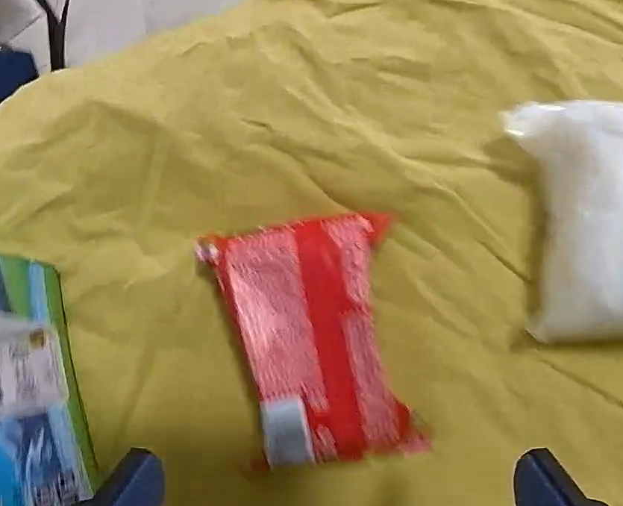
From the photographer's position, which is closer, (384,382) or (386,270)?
(384,382)

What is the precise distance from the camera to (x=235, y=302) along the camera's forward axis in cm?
16.7

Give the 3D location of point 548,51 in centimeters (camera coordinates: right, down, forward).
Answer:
(12.0, -11.0, 20.0)

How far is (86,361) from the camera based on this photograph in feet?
0.615

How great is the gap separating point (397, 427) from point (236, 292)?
0.260ft

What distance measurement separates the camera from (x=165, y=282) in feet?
0.627

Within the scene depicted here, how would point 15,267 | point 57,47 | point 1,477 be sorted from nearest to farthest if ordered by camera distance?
point 1,477 < point 15,267 < point 57,47

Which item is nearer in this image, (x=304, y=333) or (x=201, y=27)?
(x=304, y=333)

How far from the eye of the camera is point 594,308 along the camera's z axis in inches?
6.08

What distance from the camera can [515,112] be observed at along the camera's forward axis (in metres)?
0.183

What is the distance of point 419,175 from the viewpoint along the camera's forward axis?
0.194 metres

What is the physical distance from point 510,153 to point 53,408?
0.228 meters

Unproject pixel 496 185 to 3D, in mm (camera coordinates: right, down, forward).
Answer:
(82, -32, 193)

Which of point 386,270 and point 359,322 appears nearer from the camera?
point 359,322

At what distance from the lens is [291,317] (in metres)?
0.164

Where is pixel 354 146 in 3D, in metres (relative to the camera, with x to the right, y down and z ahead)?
(0.018, -0.046, 0.195)

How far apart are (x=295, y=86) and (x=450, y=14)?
9.2cm

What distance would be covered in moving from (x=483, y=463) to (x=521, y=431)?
22 millimetres

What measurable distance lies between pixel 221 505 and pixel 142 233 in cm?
12.5

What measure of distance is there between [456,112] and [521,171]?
0.040 metres

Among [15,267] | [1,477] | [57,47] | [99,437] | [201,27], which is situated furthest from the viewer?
[57,47]

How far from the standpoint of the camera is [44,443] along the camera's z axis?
143 mm

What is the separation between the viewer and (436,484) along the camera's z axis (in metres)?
0.174
